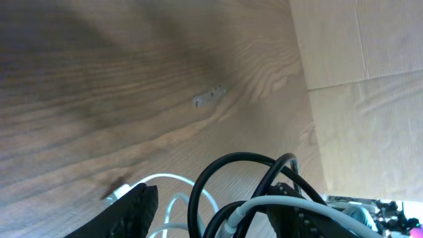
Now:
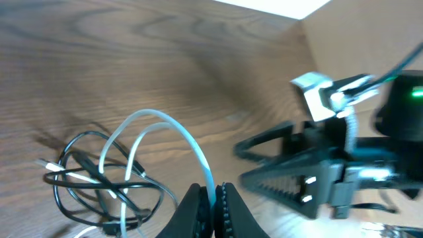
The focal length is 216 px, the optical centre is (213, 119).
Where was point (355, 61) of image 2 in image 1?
[339, 25]
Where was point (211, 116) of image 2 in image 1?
[173, 100]
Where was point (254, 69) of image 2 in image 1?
[230, 25]
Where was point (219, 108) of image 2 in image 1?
[185, 85]
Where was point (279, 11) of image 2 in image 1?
out of view
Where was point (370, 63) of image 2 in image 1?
[356, 28]
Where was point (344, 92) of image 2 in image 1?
moved
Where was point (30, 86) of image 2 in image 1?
out of view
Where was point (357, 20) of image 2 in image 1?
out of view
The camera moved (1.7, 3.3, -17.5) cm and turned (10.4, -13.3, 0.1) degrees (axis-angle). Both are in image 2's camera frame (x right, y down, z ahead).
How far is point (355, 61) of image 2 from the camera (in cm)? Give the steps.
In image 1: (339, 25)
Lens distortion: small
Without the rotation = (339, 25) rotated by (-10.4, 13.3, -0.1) degrees = (406, 56)
Disparity in x = 406 - 355 = 51 px
Pixels from centre = 406 - 213 = 193 px
Depth = (focal length * move right - pixels from centre * move ahead) / disparity = (216 * 1.7 - 193 * (-17.5)) / 51 = (367.2 - (-3377.5)) / 51 = 3744.7 / 51 = 73.4 cm
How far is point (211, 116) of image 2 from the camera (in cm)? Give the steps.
In image 1: (173, 100)
Lens distortion: small
Without the rotation = (173, 100) rotated by (-10.4, 13.3, -0.1) degrees = (224, 140)
Disparity in y = 140 - 116 = 24 px
Pixels from centre = 140 - 119 = 21 px
Depth = (focal length * move down - pixels from centre * move ahead) / disparity = (216 * 3.3 - 21 * (-17.5)) / 24 = (712.8 - (-367.5)) / 24 = 1080.3 / 24 = 45.0 cm
